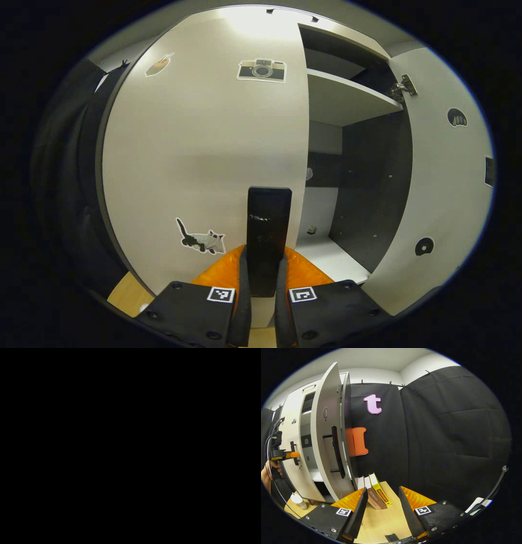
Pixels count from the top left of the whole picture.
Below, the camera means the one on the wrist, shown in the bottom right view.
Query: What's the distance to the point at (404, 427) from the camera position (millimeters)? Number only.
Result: 889
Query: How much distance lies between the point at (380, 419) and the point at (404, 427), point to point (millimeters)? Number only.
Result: 269
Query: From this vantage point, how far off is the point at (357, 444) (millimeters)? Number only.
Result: 734
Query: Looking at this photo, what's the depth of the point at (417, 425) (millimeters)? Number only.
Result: 806
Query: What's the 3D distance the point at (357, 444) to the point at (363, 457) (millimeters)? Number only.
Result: 155
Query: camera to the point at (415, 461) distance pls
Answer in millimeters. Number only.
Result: 853
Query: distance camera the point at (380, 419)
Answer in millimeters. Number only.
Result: 809
